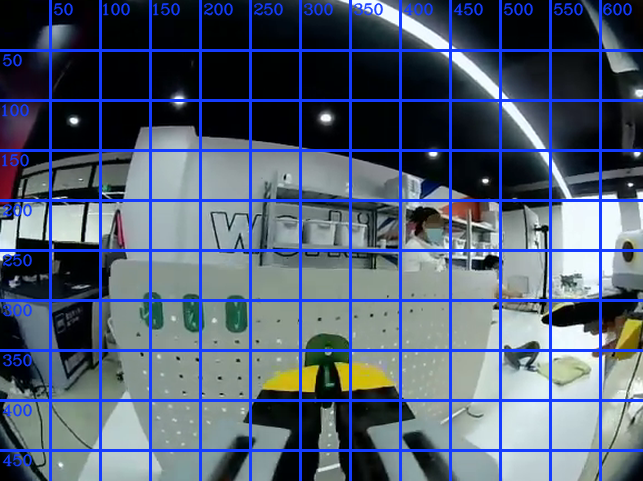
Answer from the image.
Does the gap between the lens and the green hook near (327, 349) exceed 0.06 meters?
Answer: yes
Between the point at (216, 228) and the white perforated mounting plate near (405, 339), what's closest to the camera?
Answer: the white perforated mounting plate near (405, 339)
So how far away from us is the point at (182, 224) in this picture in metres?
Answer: 2.273 meters
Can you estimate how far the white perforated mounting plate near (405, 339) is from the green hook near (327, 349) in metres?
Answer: 0.270 meters
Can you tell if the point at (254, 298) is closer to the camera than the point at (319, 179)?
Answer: yes
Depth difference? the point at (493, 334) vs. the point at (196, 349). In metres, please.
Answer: 0.714 meters
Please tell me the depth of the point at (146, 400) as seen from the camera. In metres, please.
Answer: 0.190 meters
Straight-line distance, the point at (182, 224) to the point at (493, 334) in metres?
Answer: 2.879 meters
